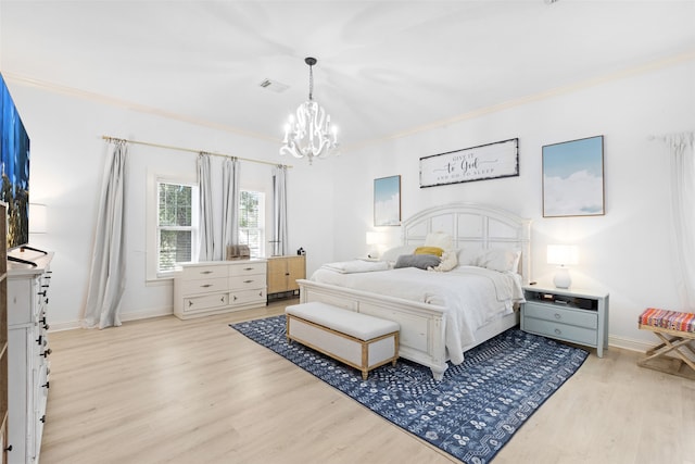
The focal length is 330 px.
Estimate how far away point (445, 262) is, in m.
3.92
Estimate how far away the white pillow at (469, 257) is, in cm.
412.9
